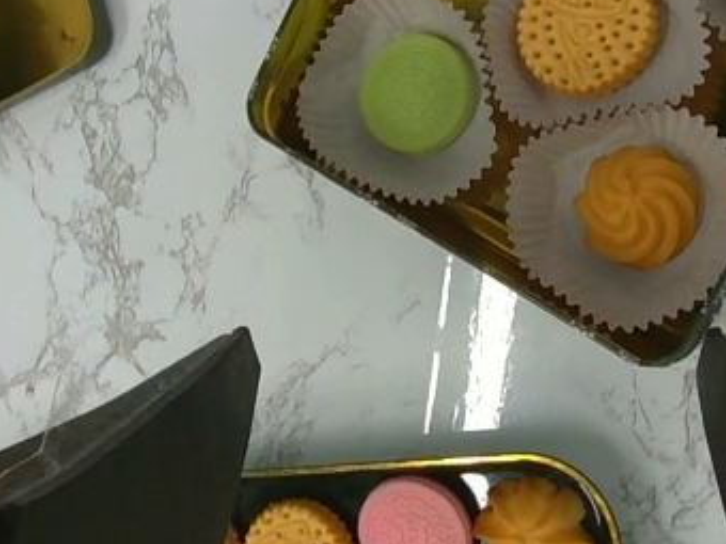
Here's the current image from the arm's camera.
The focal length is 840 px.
Prompt: Is the width of the orange swirl shorter than 81 millimetres? True or false?
Response: True.

Prompt: Taking the orange swirl as the starting point, is the orange round up or down in the frame?
Response: Up.

